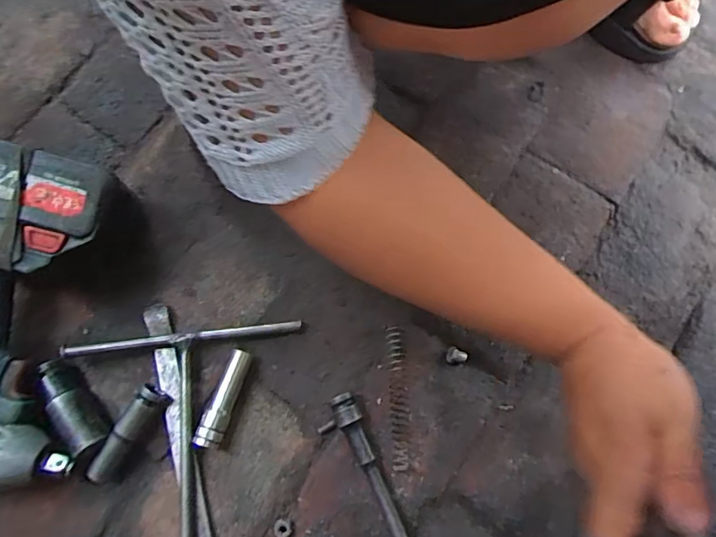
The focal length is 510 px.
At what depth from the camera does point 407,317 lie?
0.457 meters

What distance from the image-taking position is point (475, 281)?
30.4cm

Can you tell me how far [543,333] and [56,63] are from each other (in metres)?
0.533

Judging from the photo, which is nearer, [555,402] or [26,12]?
[555,402]

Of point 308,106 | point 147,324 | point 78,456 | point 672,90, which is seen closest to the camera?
point 308,106

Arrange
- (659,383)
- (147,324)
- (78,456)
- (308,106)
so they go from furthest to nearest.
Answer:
(147,324) → (78,456) → (659,383) → (308,106)

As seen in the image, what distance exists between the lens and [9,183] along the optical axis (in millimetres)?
401

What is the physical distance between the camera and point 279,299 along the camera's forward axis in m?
0.457

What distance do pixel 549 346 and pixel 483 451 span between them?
0.163m

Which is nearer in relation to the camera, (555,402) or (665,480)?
(665,480)

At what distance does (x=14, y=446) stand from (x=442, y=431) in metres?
0.328

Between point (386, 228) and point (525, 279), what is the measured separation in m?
0.086

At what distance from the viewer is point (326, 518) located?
40.7 centimetres

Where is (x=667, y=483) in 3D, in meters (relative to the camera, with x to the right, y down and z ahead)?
(0.147, 0.102, 0.244)

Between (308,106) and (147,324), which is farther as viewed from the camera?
(147,324)

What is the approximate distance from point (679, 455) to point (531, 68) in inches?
15.69

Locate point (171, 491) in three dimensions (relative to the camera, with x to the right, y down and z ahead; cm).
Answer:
(-15.0, 17.9, 41.3)

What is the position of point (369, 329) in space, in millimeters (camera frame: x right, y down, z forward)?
(10, 54, 455)

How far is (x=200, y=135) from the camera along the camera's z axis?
0.252 m

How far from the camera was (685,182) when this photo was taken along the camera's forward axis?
19.72 inches

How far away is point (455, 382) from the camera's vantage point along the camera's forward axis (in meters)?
0.441

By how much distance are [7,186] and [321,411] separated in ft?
1.005

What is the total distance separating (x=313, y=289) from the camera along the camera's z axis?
18.08 inches
